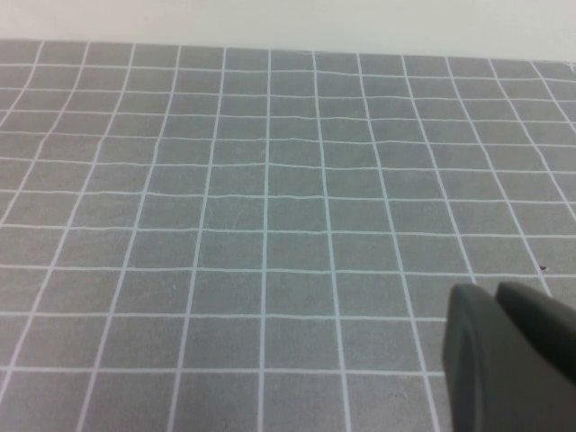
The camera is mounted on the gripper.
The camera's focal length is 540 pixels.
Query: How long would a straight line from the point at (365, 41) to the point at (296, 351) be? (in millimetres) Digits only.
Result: 378
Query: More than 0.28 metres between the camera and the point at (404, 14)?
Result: yes
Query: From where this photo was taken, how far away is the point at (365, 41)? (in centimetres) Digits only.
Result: 58.9
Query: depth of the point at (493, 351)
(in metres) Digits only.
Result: 0.094
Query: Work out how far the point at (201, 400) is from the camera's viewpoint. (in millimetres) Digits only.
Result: 320
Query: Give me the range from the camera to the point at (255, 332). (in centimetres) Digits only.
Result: 35.3
